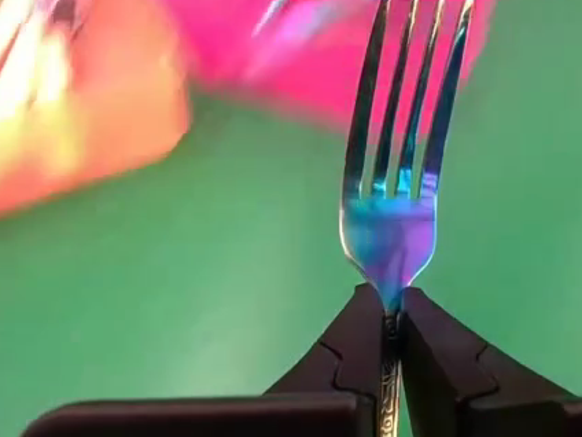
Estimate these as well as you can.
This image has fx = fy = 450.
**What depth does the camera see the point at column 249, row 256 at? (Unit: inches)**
9.6 inches, roughly.

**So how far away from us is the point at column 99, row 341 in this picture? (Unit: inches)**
Its depth is about 9.0 inches.

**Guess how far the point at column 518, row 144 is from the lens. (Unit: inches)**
Around 10.5 inches.

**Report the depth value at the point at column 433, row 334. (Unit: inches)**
Close to 3.0 inches.

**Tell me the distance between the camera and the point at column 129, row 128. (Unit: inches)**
9.5 inches.

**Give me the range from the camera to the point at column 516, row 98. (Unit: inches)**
11.2 inches or so.

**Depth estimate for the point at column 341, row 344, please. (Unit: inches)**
It's 2.9 inches away.

